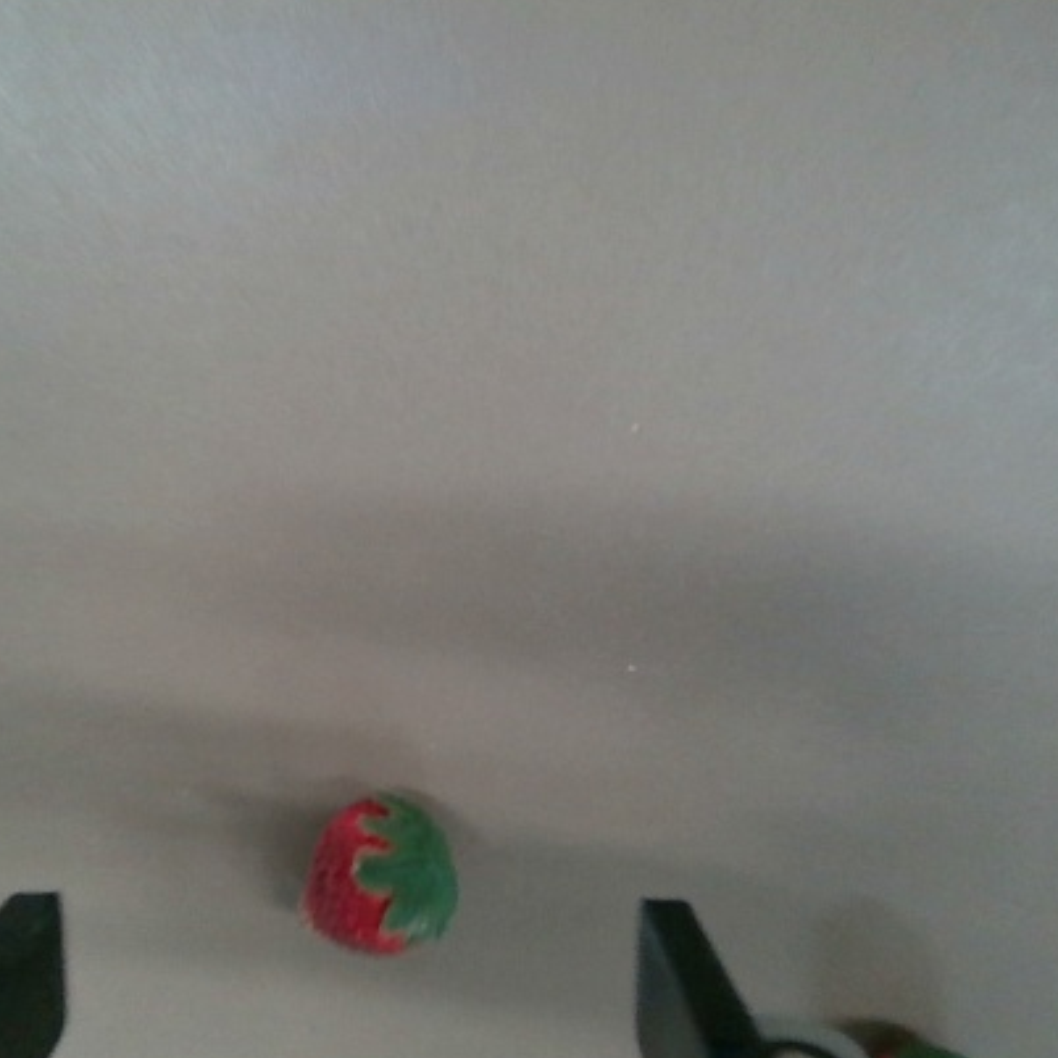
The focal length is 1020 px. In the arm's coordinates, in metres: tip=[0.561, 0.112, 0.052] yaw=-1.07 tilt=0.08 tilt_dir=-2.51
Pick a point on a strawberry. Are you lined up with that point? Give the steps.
Strawberry: pixel (382, 875)
Spot straight below the gripper: (368, 821)
Gap right in the picture ≈ 0.004 m
Gap up in the picture ≈ -0.008 m
Picture right, in the arm's axes = (cos(yaw), sin(yaw)) = (cos(-1.07), sin(-1.07)) = (0.480, -0.877)
Picture up, in the arm's axes = (-sin(yaw), cos(yaw)) = (0.877, 0.480)
Move = gap right × picture right + gap up × picture up = 0.004 × (0.480, -0.877) + (-0.008) × (0.877, 0.480) = (-0.005, -0.007) m
New position = tip + move = (0.561, 0.112) + (-0.005, -0.007) = (0.556, 0.105) m
Distance to move = √((-0.005)² + (-0.007)²) = 0.009 m
Lined up (within 0.02 m)? 0.009 < 0.02, so yes
